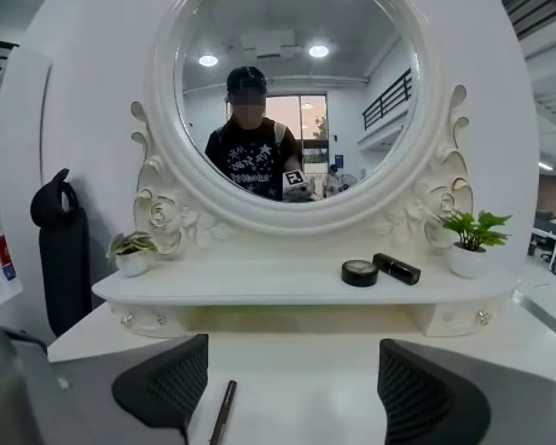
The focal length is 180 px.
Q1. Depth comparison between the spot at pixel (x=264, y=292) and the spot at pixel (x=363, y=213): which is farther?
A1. spot at pixel (x=363, y=213)

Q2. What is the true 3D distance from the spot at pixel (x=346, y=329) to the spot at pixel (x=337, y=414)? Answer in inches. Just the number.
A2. 5.3

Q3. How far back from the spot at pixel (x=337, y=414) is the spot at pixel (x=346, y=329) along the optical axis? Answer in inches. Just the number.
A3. 4.9

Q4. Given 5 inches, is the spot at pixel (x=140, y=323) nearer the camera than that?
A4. No.

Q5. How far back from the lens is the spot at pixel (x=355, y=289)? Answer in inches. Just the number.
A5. 7.9

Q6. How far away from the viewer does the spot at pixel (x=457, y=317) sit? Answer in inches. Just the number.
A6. 6.6

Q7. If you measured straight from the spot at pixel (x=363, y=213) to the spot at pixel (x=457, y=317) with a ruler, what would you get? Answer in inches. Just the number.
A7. 8.5

